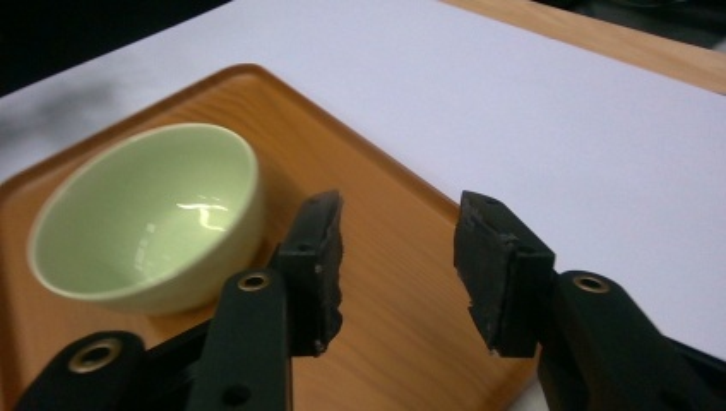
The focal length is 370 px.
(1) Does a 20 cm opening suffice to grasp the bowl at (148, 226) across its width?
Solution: yes
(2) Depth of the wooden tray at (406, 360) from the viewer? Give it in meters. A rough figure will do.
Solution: Along the camera's viewing axis, the wooden tray at (406, 360) is 0.19 m out.
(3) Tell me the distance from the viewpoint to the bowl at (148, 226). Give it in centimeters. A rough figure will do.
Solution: The depth of the bowl at (148, 226) is 26 cm.
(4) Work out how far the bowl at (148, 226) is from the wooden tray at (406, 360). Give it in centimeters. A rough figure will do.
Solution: The segment joining the bowl at (148, 226) and the wooden tray at (406, 360) has a length of 20 cm.
